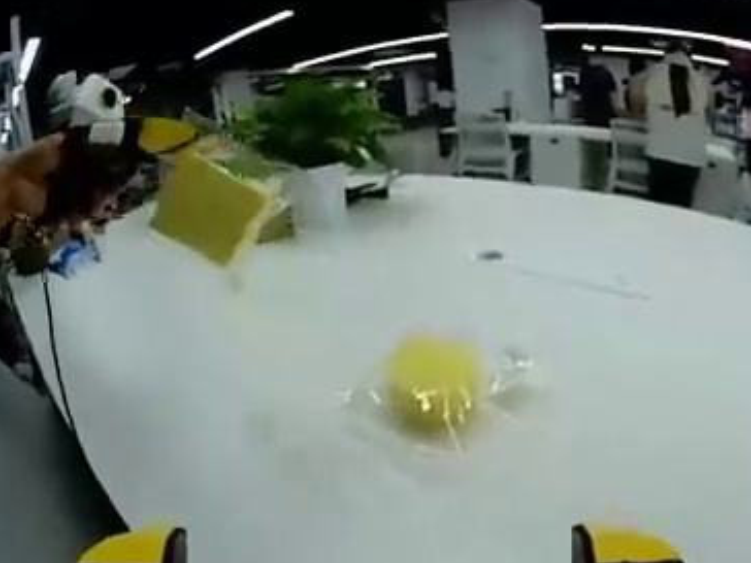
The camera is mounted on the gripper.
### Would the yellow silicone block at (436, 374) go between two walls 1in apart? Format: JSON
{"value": false}

